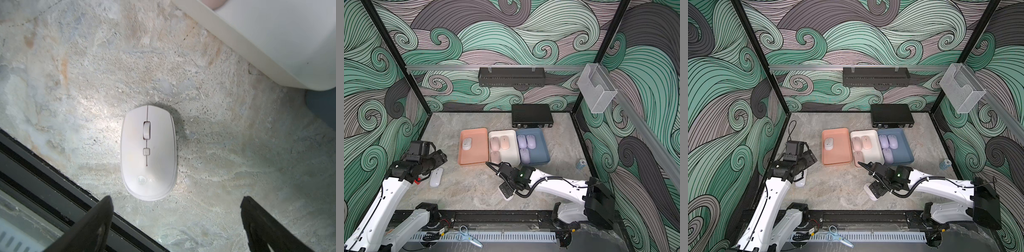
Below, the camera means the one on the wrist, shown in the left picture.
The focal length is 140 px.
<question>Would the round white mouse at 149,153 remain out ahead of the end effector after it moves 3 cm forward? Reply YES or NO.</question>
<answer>YES.</answer>
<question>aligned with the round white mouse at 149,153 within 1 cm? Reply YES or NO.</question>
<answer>NO.</answer>
